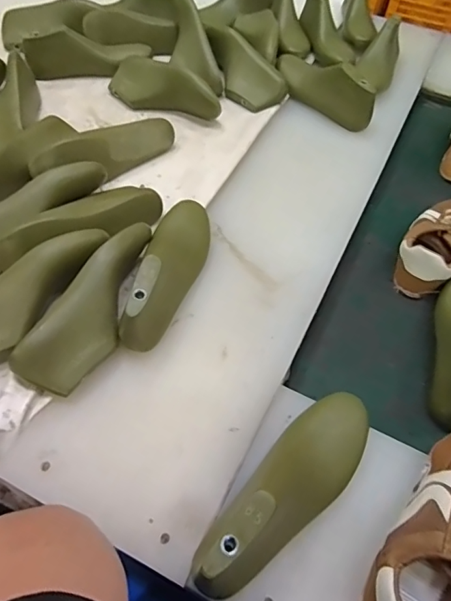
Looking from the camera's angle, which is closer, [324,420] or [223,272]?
[324,420]

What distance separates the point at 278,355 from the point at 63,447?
284 mm

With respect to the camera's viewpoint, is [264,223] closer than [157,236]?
No

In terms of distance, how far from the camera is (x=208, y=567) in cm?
38.7

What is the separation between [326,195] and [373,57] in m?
0.42

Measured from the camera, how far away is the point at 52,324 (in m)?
0.55

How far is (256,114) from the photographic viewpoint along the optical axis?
0.90m

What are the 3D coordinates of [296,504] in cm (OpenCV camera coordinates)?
(7.1, 20.6, 45.9)

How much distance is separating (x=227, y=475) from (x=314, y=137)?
0.64 meters

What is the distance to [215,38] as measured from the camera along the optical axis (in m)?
0.94

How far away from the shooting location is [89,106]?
90.0cm

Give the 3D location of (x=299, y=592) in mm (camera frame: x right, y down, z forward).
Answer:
(74, 291, 454)

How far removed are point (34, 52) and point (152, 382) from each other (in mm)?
761

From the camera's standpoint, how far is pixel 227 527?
1.344 ft

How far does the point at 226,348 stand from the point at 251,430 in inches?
4.42

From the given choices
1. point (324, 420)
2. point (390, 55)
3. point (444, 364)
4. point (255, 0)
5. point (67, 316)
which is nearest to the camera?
point (324, 420)

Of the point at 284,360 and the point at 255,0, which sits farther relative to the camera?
the point at 255,0

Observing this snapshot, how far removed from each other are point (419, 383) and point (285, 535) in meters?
0.30

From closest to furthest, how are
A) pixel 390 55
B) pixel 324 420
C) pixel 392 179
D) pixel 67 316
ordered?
pixel 324 420
pixel 67 316
pixel 392 179
pixel 390 55

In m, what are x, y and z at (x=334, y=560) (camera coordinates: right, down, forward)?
(0.114, 0.271, 0.473)

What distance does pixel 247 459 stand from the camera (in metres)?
0.52

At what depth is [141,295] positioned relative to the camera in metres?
0.55

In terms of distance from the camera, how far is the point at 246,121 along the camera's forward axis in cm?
88.2
